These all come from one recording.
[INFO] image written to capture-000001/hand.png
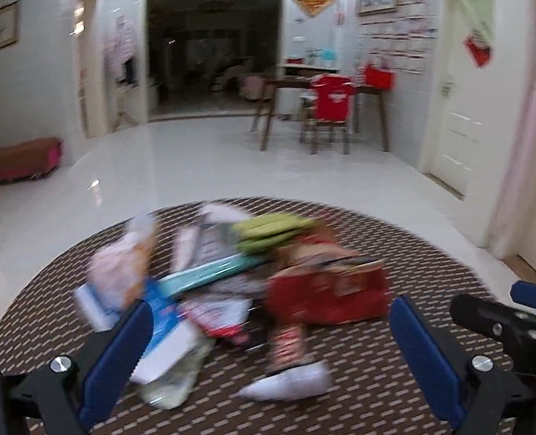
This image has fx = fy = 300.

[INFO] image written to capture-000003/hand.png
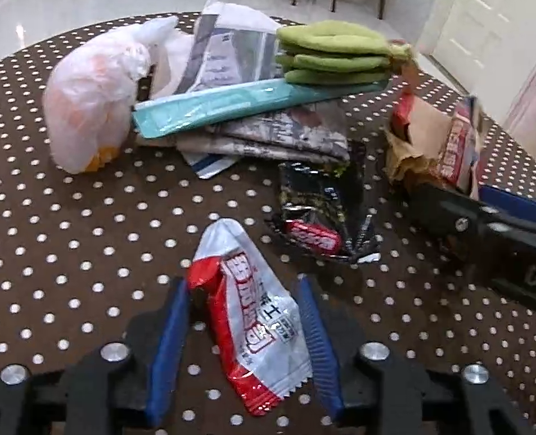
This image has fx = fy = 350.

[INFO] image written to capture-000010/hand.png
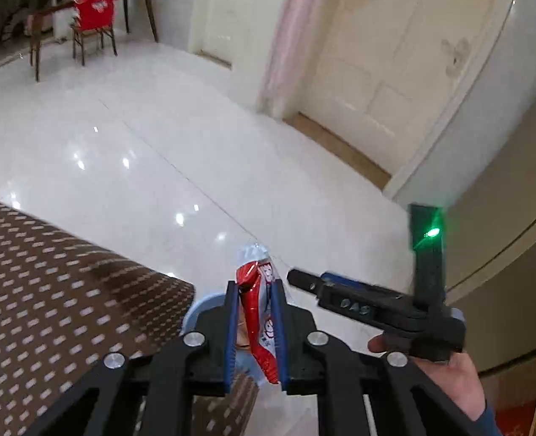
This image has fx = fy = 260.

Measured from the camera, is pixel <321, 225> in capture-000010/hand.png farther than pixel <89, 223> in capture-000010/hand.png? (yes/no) Yes.
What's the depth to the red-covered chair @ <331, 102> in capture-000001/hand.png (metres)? About 2.7m.
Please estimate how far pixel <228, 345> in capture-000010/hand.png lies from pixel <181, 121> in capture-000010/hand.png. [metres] Somewhere around 1.6m.
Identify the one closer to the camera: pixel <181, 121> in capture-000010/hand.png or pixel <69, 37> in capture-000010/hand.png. It's pixel <181, 121> in capture-000010/hand.png.
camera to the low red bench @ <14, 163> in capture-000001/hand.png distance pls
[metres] Roughly 2.1m.
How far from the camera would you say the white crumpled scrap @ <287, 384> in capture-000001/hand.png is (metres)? Its depth is about 0.2m.
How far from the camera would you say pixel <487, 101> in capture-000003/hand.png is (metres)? Its depth is about 1.5m.
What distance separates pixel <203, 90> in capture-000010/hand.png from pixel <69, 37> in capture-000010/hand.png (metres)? That's roughly 2.9m.
